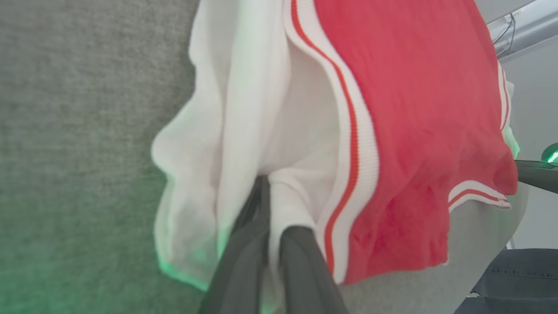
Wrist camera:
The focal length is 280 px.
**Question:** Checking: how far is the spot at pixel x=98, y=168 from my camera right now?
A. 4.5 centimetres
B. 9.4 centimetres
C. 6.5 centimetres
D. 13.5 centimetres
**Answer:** C. 6.5 centimetres

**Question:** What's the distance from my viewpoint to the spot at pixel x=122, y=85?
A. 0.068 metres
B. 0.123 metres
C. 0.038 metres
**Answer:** A. 0.068 metres

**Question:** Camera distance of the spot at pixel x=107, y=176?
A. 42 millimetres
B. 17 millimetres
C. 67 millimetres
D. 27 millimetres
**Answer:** C. 67 millimetres

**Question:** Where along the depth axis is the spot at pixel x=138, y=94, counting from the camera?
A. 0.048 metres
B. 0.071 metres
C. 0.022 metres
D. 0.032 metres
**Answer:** B. 0.071 metres

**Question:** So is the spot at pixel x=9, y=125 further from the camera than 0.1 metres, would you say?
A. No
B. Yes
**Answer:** A. No

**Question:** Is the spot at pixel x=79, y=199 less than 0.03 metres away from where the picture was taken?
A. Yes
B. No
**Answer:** B. No

